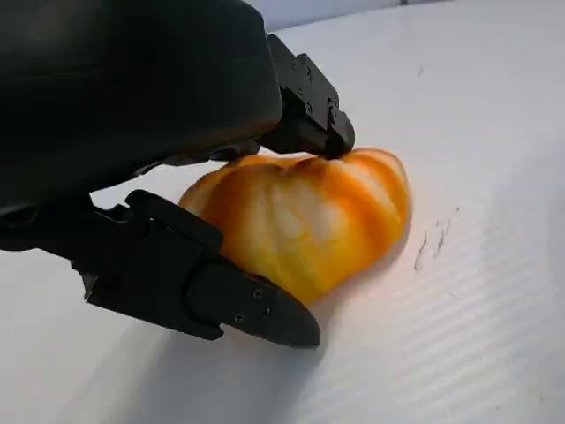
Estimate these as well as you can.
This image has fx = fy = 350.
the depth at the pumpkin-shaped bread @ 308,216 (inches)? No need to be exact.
About 5 inches

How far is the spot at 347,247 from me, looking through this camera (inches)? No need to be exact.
About 5 inches

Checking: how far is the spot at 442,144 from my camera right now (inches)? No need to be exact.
About 8 inches

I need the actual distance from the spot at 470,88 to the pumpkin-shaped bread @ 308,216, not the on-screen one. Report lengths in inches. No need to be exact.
About 7 inches

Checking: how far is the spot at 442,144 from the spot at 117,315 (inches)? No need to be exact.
About 8 inches

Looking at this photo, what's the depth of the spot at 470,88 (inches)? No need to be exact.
About 9 inches

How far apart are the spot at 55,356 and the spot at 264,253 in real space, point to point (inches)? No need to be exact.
About 5 inches

